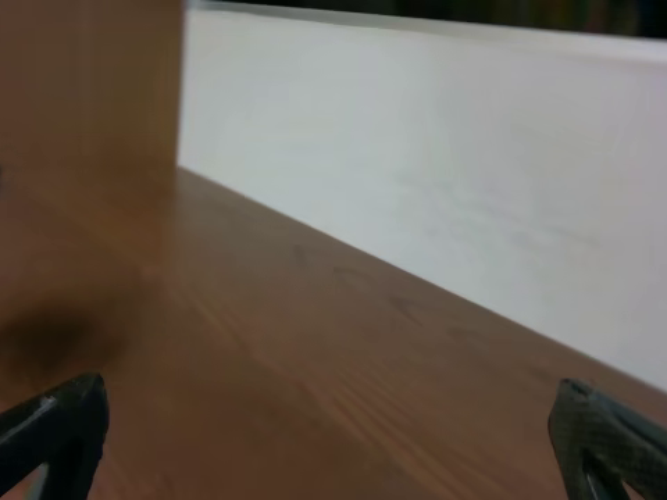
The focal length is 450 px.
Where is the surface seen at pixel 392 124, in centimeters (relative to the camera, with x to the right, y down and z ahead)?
(9.1, -19.3, 69.2)

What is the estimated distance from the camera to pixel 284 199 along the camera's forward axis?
2.851ft

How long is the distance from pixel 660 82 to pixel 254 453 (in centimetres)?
55.4

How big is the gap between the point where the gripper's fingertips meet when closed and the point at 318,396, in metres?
0.334

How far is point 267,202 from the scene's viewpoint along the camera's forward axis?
2.953 feet

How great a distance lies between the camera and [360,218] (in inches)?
29.80

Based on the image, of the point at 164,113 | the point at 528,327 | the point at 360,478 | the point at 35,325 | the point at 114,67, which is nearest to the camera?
the point at 360,478

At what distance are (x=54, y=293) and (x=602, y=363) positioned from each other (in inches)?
25.57

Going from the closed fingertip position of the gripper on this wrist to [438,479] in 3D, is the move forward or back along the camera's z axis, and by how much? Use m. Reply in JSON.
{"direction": "forward", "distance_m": 0.255}

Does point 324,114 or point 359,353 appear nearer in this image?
point 359,353

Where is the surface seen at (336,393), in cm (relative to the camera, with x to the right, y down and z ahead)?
(0.3, 13.4, 42.2)

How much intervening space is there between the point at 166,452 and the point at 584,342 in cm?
49.8

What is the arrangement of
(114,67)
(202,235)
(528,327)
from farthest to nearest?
1. (114,67)
2. (202,235)
3. (528,327)

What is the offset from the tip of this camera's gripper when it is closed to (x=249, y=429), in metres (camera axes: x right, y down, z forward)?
(-0.067, 0.110, 0.267)

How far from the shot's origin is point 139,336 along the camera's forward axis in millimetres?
447

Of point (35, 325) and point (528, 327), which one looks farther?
point (528, 327)

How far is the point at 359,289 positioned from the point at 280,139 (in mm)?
368

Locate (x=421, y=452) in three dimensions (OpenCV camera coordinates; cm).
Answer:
(7.3, 16.7, 37.3)

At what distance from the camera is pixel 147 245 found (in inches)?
25.43

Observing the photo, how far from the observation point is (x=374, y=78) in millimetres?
703

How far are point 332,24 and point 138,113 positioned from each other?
0.500m

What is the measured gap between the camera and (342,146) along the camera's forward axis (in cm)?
75.9

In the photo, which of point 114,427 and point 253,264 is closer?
point 114,427

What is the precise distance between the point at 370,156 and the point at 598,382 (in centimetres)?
44.3

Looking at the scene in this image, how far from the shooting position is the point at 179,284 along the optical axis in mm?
560

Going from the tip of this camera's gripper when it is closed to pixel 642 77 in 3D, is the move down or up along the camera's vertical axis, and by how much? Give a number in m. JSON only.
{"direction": "up", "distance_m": 0.225}

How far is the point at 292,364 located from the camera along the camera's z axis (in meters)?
0.451
